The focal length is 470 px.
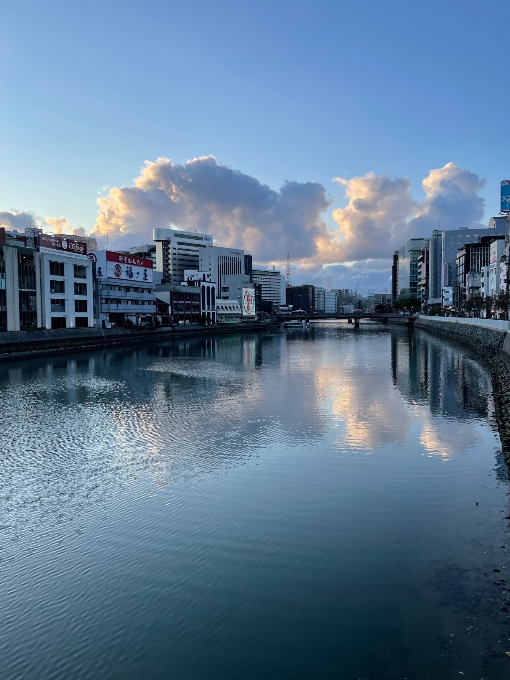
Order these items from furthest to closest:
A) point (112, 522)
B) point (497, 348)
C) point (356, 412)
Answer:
point (497, 348), point (356, 412), point (112, 522)

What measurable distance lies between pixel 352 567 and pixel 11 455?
15407 mm

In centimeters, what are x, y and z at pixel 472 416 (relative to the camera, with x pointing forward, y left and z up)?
(2667, -1241, -438)

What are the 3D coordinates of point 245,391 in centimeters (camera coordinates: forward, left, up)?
(3584, 72, -392)

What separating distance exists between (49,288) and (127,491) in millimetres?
58066

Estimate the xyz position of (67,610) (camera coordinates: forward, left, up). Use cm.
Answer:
(971, 390, -563)

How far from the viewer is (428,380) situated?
40.0m

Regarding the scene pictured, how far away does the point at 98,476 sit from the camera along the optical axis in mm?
17172

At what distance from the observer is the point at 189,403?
1225 inches

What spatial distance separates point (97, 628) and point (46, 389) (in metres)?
31.1

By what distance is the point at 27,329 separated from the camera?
62.0 meters

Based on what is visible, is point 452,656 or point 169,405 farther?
point 169,405

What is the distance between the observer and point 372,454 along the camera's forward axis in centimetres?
1989

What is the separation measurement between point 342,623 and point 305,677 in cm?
155

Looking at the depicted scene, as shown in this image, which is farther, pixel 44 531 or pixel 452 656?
pixel 44 531

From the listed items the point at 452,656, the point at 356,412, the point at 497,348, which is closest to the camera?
the point at 452,656

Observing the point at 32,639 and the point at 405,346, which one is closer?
the point at 32,639

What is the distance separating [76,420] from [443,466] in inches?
757

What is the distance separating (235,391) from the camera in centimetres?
3572

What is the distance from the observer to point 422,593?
10219 mm

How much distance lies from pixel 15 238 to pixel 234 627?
73222 millimetres

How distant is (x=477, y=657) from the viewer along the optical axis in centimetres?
833

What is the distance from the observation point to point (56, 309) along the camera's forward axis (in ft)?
226
